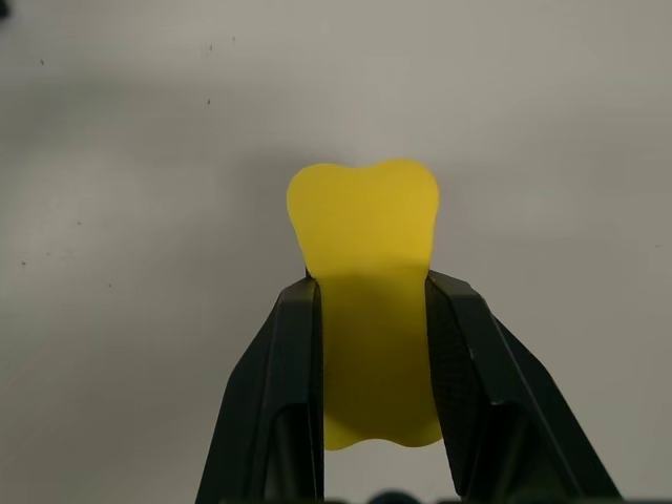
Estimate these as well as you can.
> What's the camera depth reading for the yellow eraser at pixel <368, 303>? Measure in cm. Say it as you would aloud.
nine centimetres
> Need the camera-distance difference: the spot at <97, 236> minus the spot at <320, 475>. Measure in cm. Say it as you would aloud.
eight centimetres
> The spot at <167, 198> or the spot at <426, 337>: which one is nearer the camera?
the spot at <426, 337>
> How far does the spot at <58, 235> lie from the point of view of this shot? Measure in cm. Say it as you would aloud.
fifteen centimetres
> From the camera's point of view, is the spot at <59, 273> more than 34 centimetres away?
nope
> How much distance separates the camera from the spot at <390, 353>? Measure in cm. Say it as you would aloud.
nine centimetres
